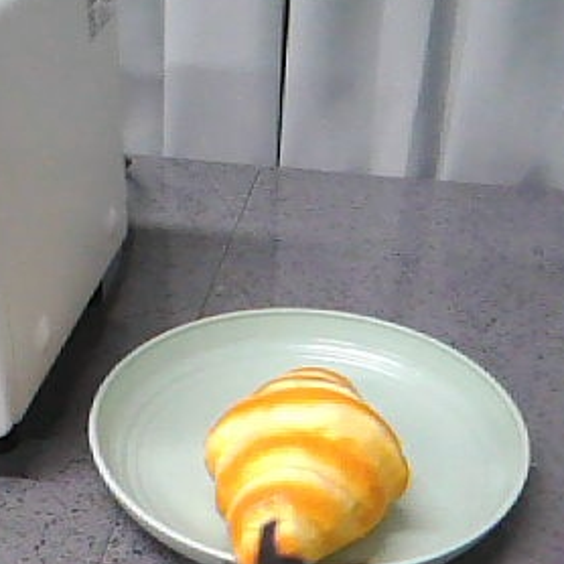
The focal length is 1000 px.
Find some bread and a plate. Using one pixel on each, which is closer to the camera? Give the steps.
Bread: at (303, 457), depth ≈ 37.7 cm
Plate: at (159, 402), depth ≈ 48.6 cm
Comparison: 37.7 < 48.6
Closer: bread
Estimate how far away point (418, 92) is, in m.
0.72
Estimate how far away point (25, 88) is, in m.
0.40
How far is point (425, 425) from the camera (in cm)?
48.0
